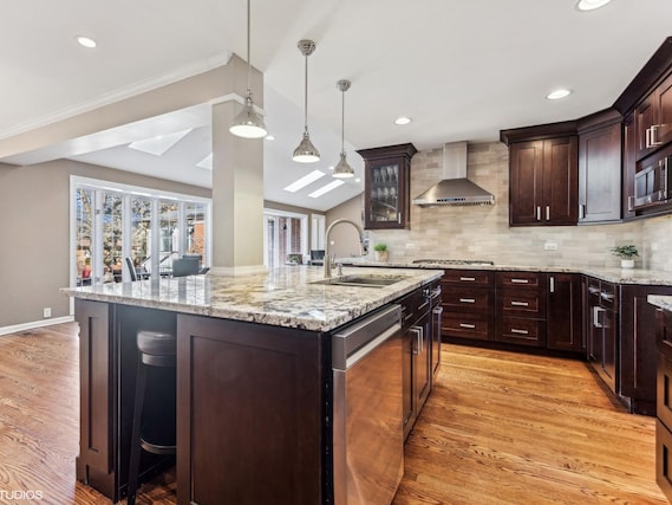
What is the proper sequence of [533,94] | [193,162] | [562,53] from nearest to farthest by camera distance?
1. [562,53]
2. [533,94]
3. [193,162]

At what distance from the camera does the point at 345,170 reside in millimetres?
3105

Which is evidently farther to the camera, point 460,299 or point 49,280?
point 49,280

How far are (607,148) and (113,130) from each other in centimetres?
467

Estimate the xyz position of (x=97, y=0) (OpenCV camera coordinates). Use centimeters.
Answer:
(-137, -145, 192)

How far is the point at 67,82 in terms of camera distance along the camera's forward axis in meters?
2.76

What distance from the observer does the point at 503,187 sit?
437cm

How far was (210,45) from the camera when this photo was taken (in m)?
2.31

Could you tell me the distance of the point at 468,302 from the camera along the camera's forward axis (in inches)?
150

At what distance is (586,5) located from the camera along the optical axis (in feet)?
6.52

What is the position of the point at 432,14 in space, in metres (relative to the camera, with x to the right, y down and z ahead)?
(0.57, -1.41, 2.07)

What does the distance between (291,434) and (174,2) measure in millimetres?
2316

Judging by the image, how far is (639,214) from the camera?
3.21 m

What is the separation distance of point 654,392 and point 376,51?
2.94 m

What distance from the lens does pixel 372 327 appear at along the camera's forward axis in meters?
1.25

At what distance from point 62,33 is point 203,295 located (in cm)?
216

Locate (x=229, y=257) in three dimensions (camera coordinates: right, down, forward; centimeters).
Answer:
(-76, 3, 242)

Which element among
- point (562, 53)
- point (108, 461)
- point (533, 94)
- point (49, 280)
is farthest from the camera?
point (49, 280)

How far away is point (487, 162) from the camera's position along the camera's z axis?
14.6 feet

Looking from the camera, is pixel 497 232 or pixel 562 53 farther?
pixel 497 232

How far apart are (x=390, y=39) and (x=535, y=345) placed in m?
3.19

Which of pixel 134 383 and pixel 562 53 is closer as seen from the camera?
pixel 134 383

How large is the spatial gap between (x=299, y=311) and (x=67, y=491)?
1492 mm
